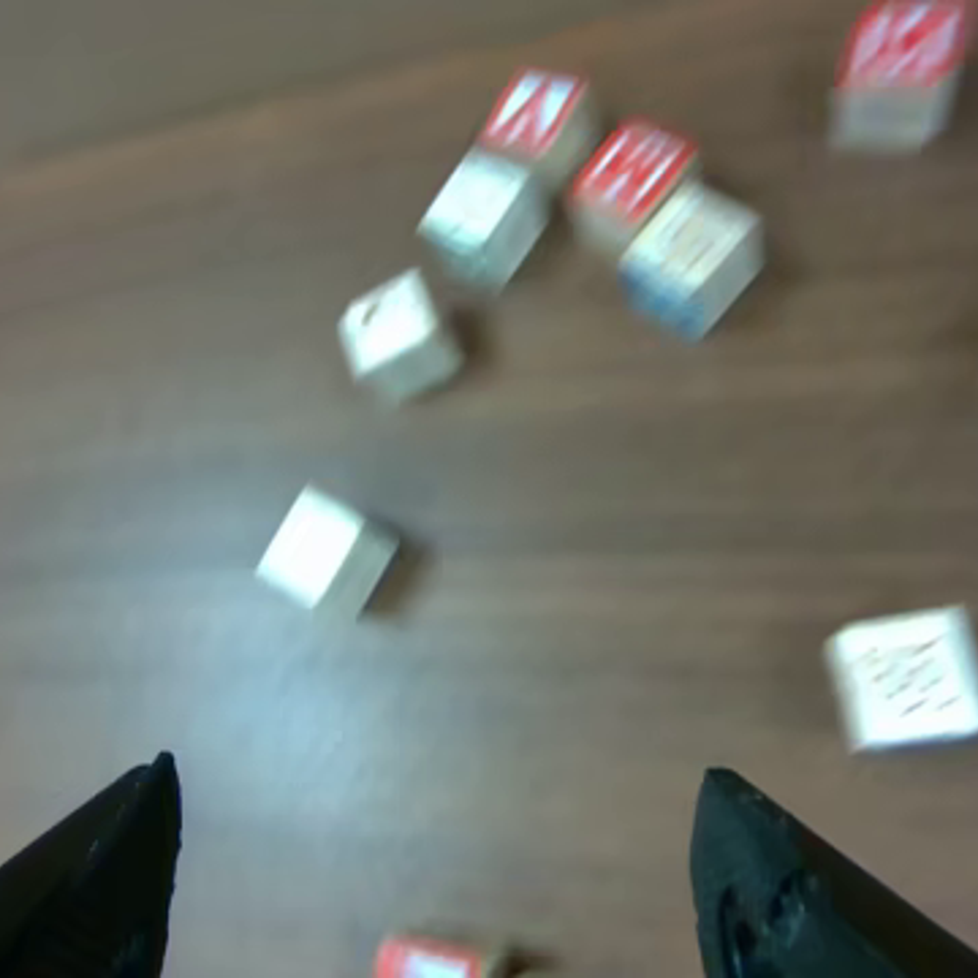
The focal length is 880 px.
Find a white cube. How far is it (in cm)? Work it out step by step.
Position in the image: (906, 661)
Edge pixels: (899, 614), (924, 739)
Apparent size = sqrt((924 - 899)^2 + (739 - 614)^2) = 127 px
Physical size: about 3.1 cm
Distance from the camera = focal length * physical size / apparent size = 880 * 3.1 / 127 = 21.5 cm
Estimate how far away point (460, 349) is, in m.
0.337
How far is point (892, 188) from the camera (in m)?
0.293
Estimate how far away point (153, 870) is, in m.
0.088
